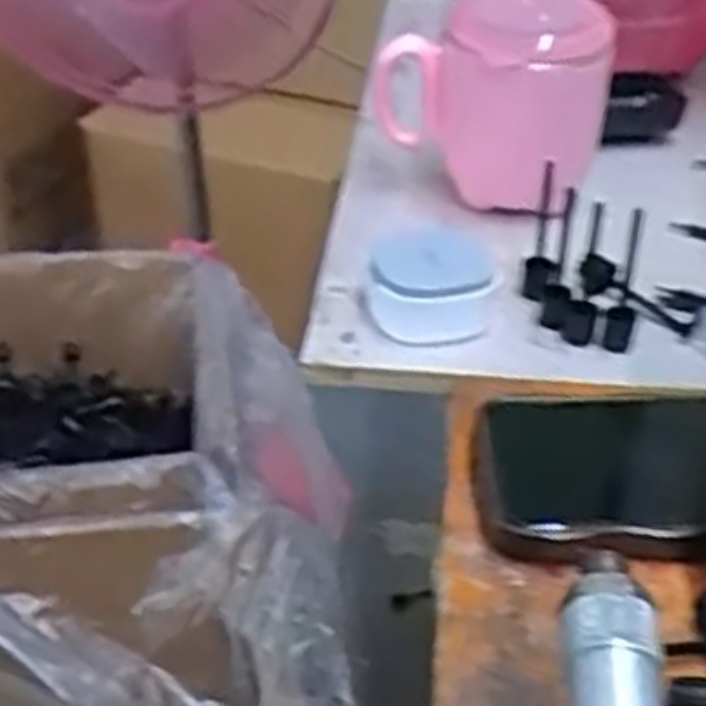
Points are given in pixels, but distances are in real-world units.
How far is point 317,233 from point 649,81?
990 millimetres

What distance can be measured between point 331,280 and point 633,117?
0.756 feet

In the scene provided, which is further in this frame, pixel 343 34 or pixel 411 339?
pixel 343 34

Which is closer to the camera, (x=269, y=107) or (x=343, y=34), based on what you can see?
(x=343, y=34)

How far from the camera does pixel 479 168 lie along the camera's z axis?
0.578 meters

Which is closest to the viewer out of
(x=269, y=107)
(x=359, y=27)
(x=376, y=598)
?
(x=359, y=27)

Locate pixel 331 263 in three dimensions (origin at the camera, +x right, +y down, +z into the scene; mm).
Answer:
(-10, -41, 537)

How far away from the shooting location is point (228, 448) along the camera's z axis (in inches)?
33.13

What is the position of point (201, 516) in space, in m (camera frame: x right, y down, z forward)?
(-0.102, 0.111, 0.781)

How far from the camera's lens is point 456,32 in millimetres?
548

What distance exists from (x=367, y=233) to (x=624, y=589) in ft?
0.942

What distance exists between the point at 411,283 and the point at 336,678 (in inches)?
11.08

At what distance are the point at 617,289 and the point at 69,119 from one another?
1327 mm

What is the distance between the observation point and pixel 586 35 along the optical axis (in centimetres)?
54.1

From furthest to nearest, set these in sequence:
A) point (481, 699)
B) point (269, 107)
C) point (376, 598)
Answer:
point (269, 107), point (376, 598), point (481, 699)

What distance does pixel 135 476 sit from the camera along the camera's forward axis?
2.716 ft

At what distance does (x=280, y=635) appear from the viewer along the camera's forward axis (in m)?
0.694

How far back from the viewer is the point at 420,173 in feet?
1.974

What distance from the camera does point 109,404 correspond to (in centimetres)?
109.3

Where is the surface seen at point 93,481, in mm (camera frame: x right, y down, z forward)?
(-182, 91, 821)

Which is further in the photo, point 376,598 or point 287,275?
point 287,275

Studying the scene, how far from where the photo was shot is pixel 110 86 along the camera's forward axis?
112.2cm

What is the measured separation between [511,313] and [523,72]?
0.113 m
